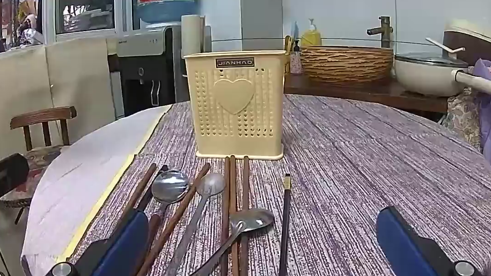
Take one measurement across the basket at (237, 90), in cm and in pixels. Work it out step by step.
Real size ≈ 13.0 cm
Edge pixels: (191, 104), (282, 104)
Size in pixels = 282 − 191 = 91 px
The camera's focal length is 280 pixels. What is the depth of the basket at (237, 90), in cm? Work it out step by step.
Depth = focal length × real size ÷ size in pixels = 280 × 13.0 ÷ 91 = 40.0 cm
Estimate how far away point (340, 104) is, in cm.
73.0
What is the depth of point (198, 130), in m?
0.41
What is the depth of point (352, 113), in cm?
63.9
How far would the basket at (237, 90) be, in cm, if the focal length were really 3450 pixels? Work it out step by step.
Depth = focal length × real size ÷ size in pixels = 3450 × 13.0 ÷ 91 = 492.9 cm
